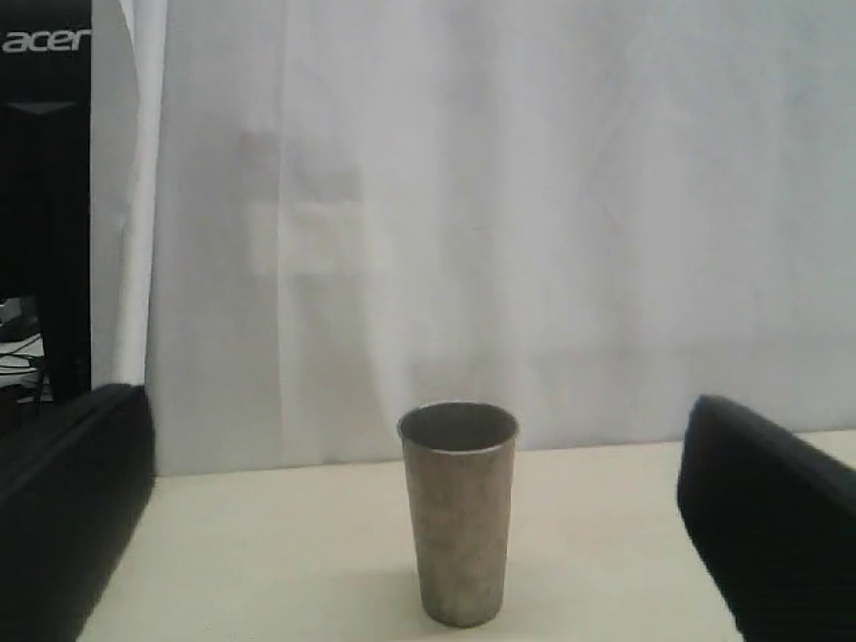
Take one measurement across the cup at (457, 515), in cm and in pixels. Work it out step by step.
True size ≈ 7.2 cm
Edges: (411, 515), (510, 515)
Size in pixels = 510 - 411 = 99 px
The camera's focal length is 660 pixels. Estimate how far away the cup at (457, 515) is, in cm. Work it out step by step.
Distance = focal length · true size / size in pixels = 660 · 7.2 / 99 = 48.0 cm
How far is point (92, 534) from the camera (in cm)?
8.8
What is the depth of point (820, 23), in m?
0.671
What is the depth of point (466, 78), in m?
0.658
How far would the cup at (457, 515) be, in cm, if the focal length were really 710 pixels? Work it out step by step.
Distance = focal length · true size / size in pixels = 710 · 7.2 / 99 = 51.6 cm
